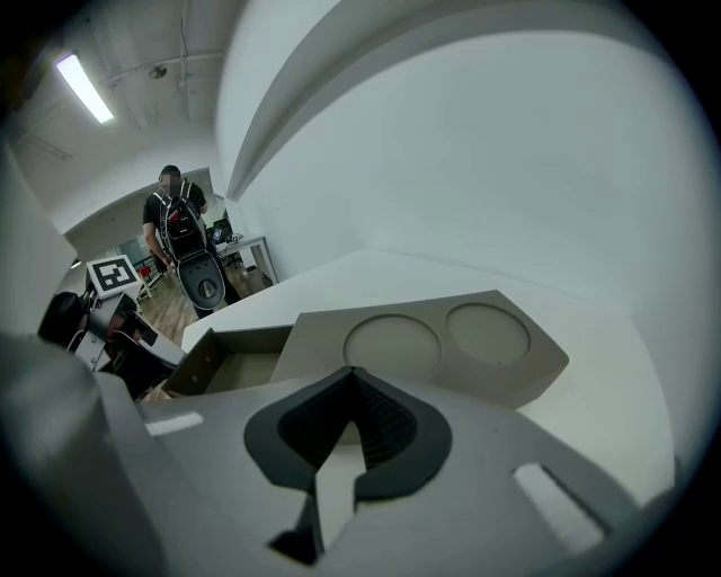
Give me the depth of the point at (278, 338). The point at (278, 338) has a depth from the camera of 8.0 inches.
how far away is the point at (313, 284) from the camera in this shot From the viewpoint of this photo, the point at (313, 284) is 16.0 inches away.
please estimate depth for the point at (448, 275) Measured from the camera, the point at (448, 275) is 14.0 inches away.
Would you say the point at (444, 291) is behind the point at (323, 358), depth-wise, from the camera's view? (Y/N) Y
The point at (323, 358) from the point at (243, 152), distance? Between the point at (323, 358) and the point at (243, 152), the distance is 65.9 inches.
